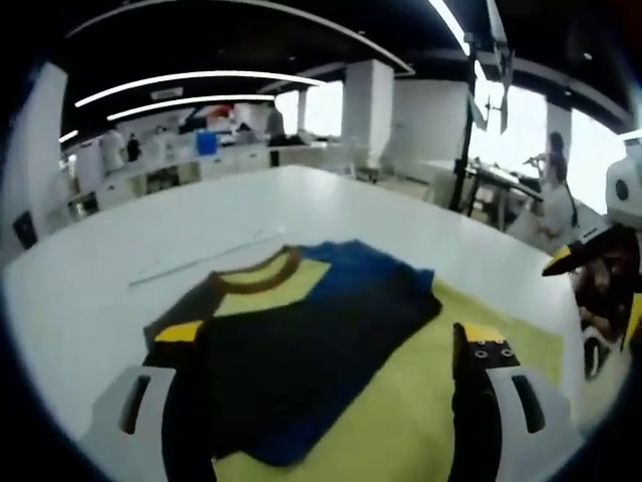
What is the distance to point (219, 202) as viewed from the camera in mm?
524

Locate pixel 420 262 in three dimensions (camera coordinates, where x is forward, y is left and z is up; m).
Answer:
(0.315, -0.146, -0.041)

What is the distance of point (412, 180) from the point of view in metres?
4.36

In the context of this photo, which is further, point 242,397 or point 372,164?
point 372,164

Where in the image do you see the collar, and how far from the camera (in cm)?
[256, 276], 26.0 cm

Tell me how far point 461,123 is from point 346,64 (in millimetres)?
2735

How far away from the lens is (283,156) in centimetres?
336.0

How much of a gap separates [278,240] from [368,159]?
12.658 feet

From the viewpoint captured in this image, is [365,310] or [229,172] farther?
[229,172]

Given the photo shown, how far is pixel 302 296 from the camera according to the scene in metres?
0.24

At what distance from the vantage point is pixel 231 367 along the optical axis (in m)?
0.14

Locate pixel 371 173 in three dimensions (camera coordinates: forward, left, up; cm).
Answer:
(330.2, -69.3, 103.0)

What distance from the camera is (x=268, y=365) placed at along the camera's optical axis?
154mm

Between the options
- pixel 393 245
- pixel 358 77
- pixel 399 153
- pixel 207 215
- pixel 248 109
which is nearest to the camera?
pixel 393 245

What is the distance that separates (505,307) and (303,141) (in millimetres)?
2777

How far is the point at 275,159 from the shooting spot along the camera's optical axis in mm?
3627

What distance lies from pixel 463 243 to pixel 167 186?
4.84m

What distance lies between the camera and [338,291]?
0.807ft
